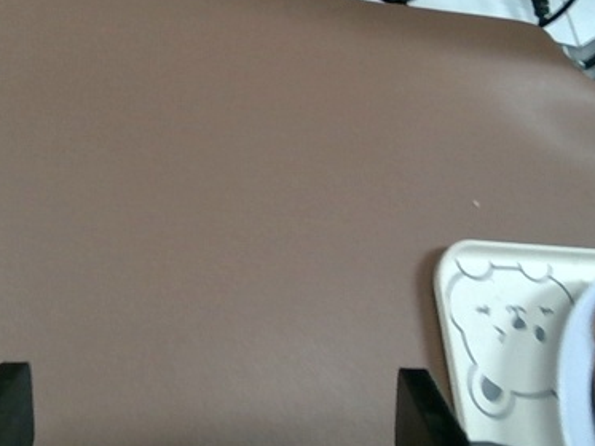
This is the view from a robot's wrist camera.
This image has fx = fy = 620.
How far does the arm still need to advance before the fingertips are even with the cream bear tray near [503, 295]?
[A] 48 cm [B] 26 cm
B
Would you say the cream bear tray near [503, 295] is left or right of the gripper?
[A] right [B] left
A
